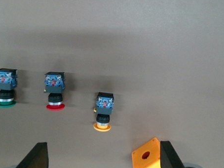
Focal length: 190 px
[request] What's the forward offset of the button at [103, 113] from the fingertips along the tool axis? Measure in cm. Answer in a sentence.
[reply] The fingertips would come level with the button at [103, 113] after a forward move of 23.6 cm.
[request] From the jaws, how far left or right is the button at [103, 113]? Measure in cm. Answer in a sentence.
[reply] For the fingers to line up with the button at [103, 113], the hand should shift 1.4 cm left.
